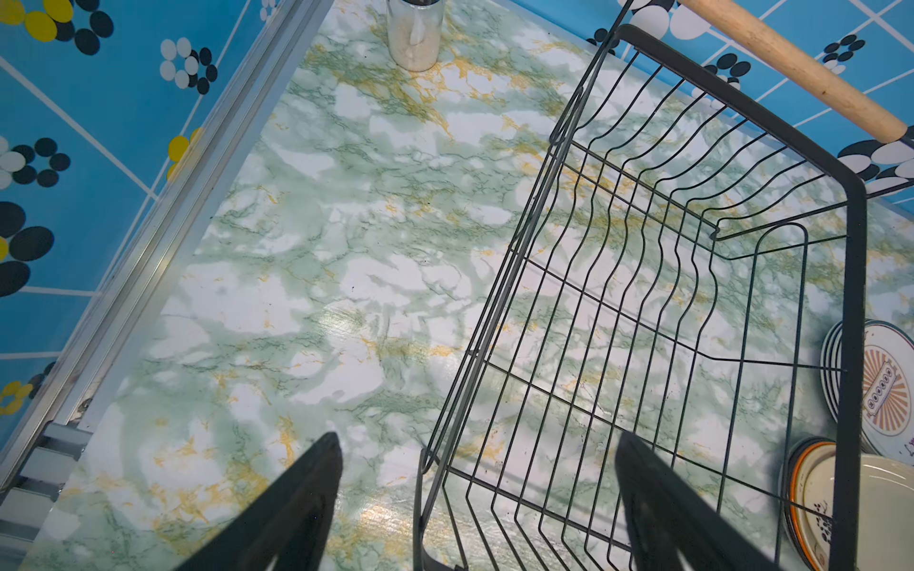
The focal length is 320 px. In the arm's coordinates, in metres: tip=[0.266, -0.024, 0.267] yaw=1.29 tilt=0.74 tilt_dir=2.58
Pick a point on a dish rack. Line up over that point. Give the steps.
Dish rack: at (683, 268)
Where the gripper would land: (413, 379)
Error right in the picture ≈ 0.358 m
Error up in the picture ≈ 0.126 m
Picture right, in the arm's axes = (cos(yaw), sin(yaw)) = (cos(1.29), sin(1.29)) = (0.277, 0.961)
Picture up, in the arm's axes = (-sin(yaw), cos(yaw)) = (-0.961, 0.277)
Move = error right × picture right + error up × picture up = 0.358 × (0.277, 0.961) + 0.126 × (-0.961, 0.277) = (-0.022, 0.379) m
Target = tip + move = (0.266, -0.024) + (-0.022, 0.379) = (0.244, 0.355) m
Distance to move = √((-0.022)² + 0.379²) = 0.380 m
Lined up to begin with (within 0.02 m)? 0.380 ≥ 0.02, so no
